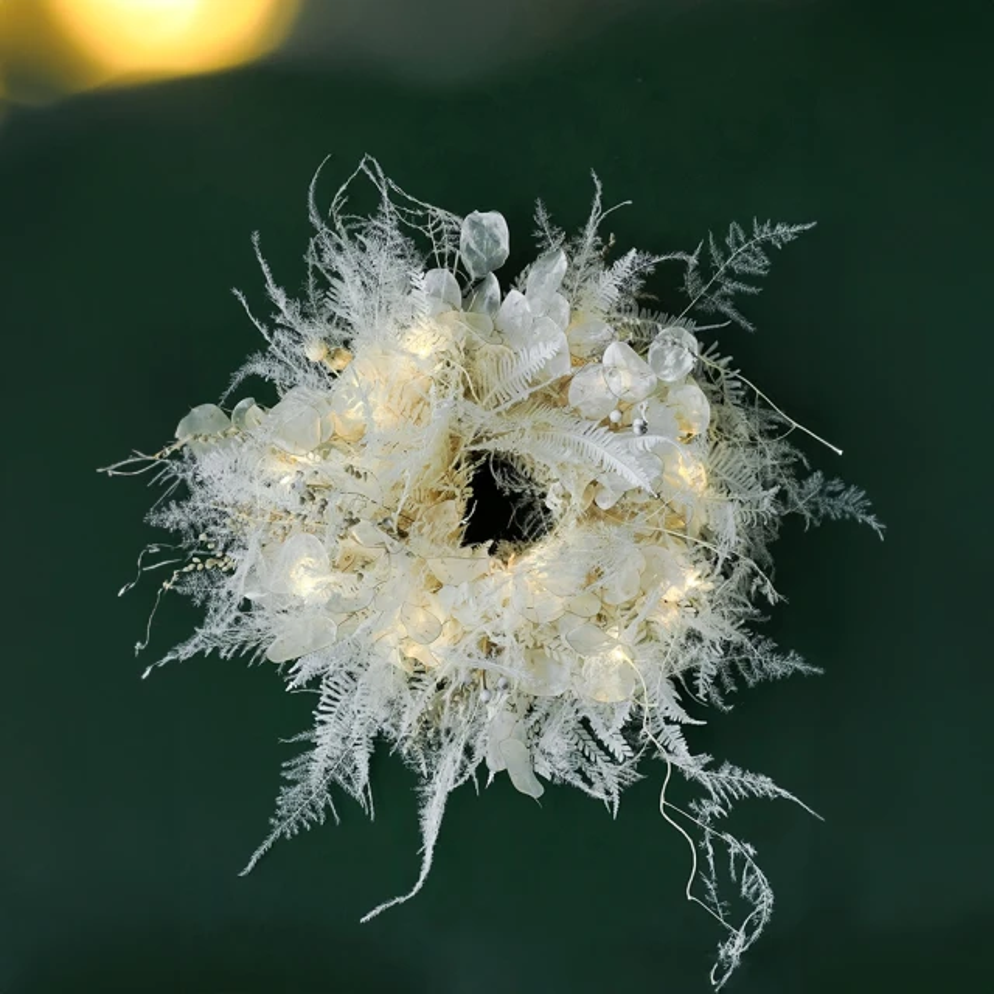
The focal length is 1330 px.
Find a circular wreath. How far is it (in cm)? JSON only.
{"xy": [535, 575], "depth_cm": 76.3}
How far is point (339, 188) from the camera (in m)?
0.873
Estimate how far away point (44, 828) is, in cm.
94.2
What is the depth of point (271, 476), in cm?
78.3
